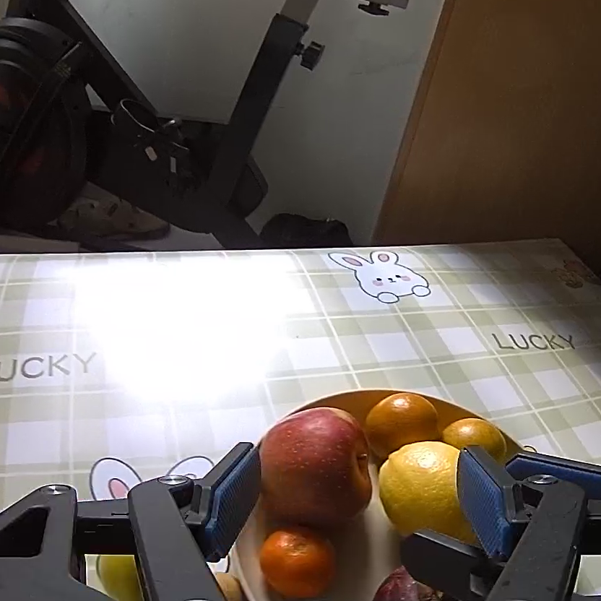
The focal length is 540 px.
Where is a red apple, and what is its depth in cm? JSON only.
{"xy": [316, 480], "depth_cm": 25.2}
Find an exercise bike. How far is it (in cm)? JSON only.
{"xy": [40, 141], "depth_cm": 97.6}
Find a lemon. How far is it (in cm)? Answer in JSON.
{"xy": [417, 477], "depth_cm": 26.6}
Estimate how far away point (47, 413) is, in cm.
29.8
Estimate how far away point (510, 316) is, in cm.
49.9
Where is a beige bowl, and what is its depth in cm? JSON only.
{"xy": [368, 542], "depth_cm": 28.4}
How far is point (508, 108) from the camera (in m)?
0.582
